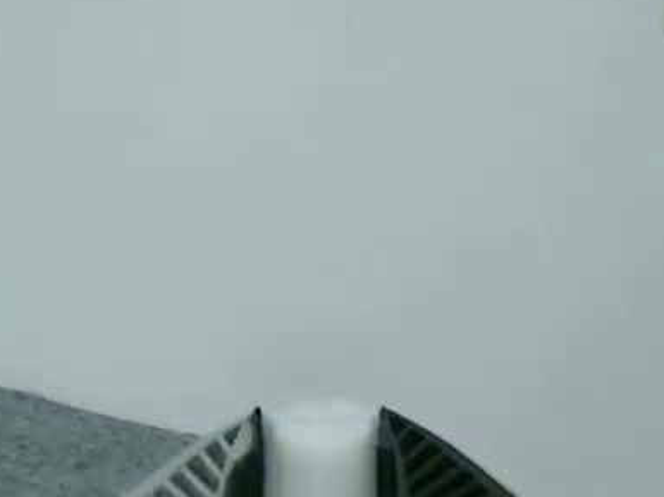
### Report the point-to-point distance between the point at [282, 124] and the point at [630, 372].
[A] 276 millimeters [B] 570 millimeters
[A]

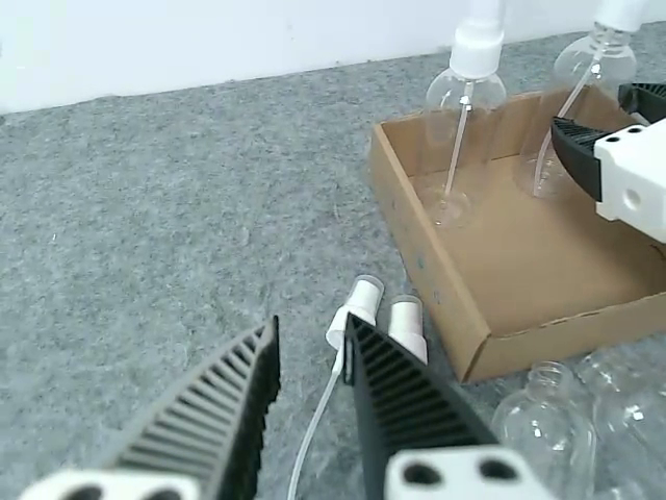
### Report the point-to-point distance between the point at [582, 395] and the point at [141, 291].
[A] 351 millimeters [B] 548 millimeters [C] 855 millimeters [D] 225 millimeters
[D]

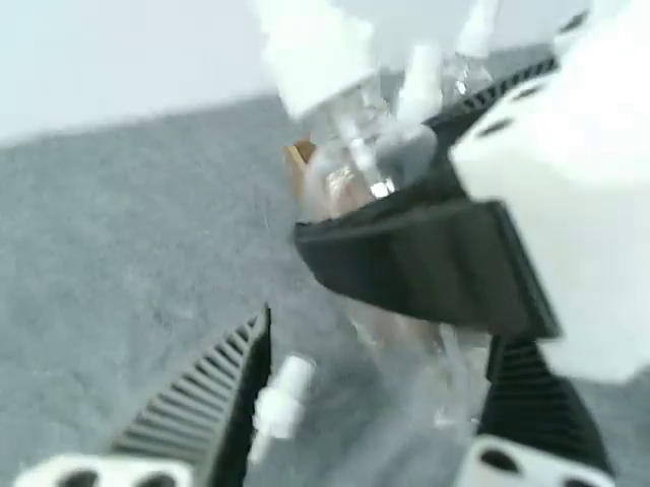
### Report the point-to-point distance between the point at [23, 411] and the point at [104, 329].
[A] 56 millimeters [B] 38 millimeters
[A]

